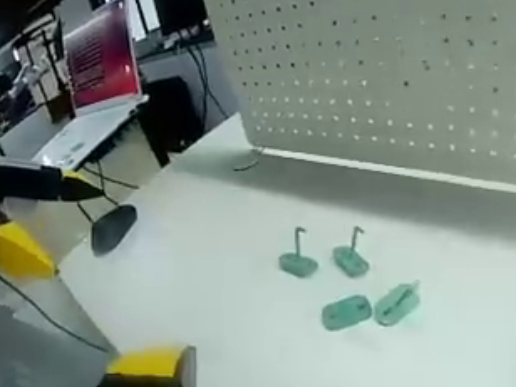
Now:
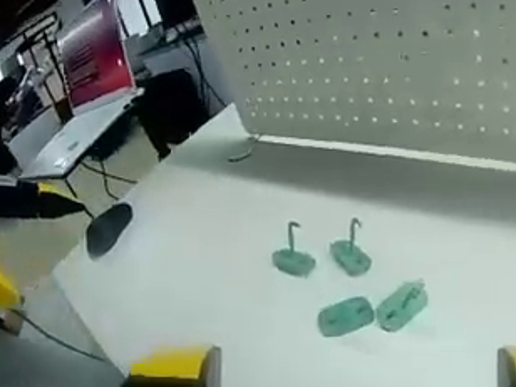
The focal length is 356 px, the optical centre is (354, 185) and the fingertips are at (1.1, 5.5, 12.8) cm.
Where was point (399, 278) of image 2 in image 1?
[395, 280]
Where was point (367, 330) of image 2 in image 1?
[366, 325]
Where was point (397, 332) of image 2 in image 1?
[393, 327]
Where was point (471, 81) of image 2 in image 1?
[463, 107]
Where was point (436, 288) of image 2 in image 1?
[429, 291]
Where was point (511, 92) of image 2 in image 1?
[500, 119]
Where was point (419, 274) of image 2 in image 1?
[415, 277]
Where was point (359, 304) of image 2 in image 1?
[359, 301]
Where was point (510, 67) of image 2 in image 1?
[499, 96]
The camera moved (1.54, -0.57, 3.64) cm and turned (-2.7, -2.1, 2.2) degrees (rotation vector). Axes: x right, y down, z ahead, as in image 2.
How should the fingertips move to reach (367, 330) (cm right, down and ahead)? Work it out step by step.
Match in image 1: (366, 325)
Lens distortion: small
Without the rotation = (366, 325) rotated by (2.7, 2.1, -2.2) degrees = (384, 305)
Disparity in y = 305 − 330 = -25 px
Pixels from centre = 305 − 185 = 120 px
Depth = (focal length × move down − pixels from centre × move ahead) ÷ disparity = (356 × (-0.57) − 120 × 3.64) ÷ (-25) = (-202.92 − 436.8) ÷ (-25) = -639.72 ÷ (-25) = 25.6 cm
Right of the camera ≈ 1.0 cm
Down from the camera ≈ 11.1 cm
Offset = (right, down, depth) − fingertips = (1.0, 11.1, 25.6) − (1.1, 5.5, 12.8) = (-0.1, 5.6, 12.8) cm
Is that point where the fingertips would close? no
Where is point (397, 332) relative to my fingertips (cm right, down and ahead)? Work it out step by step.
Match in image 1: (393, 327)
Lens distortion: small
Without the rotation = (393, 327) rotated by (2.7, 2.1, -2.2) degrees = (411, 307)
Disparity in y = 307 − 332 = -25 px
Pixels from centre = 307 − 185 = 122 px
Depth = (focal length × move down − pixels from centre × move ahead) ÷ disparity = (356 × (-0.57) − 122 × 3.64) ÷ (-25) = (-202.92 − 444.08) ÷ (-25) = -647 ÷ (-25) = 25.9 cm
Right of the camera ≈ 3.4 cm
Down from the camera ≈ 11.5 cm
Offset = (right, down, depth) − fingertips = (3.4, 11.5, 25.9) − (1.1, 5.5, 12.8) = (2.3, 6.0, 13.1) cm
Is that point where the fingertips would close? no
